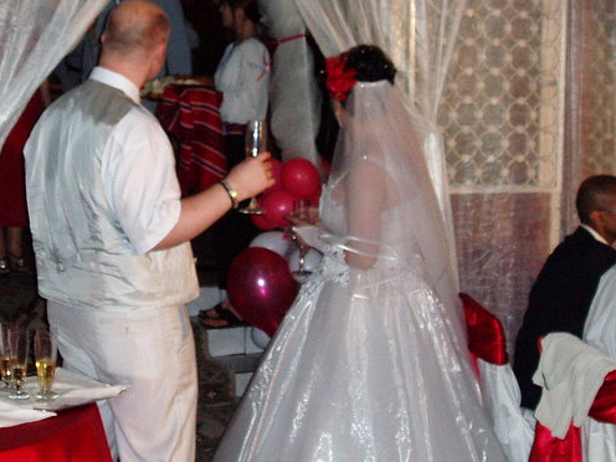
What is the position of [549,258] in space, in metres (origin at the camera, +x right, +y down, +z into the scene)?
(0.81, 0.09, 3.65)

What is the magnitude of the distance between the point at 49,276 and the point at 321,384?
0.97 metres

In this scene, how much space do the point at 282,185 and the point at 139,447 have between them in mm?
1856

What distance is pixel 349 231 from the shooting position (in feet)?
11.2

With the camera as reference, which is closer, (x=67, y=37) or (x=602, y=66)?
(x=67, y=37)

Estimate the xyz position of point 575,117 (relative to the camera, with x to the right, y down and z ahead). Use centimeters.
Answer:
(113, -49, 456)

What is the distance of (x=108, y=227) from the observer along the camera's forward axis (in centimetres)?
271

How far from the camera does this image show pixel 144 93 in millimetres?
6446

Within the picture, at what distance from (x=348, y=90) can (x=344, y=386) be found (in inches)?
38.8

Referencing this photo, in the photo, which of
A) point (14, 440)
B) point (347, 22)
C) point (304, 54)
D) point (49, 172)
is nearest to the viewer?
point (14, 440)

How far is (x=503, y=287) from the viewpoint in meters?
4.53

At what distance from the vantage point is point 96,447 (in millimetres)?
2398

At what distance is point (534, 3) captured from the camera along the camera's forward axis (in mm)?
4470

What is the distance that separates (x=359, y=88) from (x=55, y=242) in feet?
3.94

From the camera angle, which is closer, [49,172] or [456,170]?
[49,172]

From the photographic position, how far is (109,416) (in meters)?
2.99

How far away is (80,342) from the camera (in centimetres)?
287

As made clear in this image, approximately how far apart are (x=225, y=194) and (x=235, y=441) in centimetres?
111

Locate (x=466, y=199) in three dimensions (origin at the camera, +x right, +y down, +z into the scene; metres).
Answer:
(0.66, -0.14, 4.45)

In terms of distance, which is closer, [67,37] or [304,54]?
[67,37]

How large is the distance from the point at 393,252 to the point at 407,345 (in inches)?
11.9

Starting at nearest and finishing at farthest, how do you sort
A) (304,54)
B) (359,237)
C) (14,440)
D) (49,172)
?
1. (14,440)
2. (49,172)
3. (359,237)
4. (304,54)

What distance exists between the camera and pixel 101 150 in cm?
265
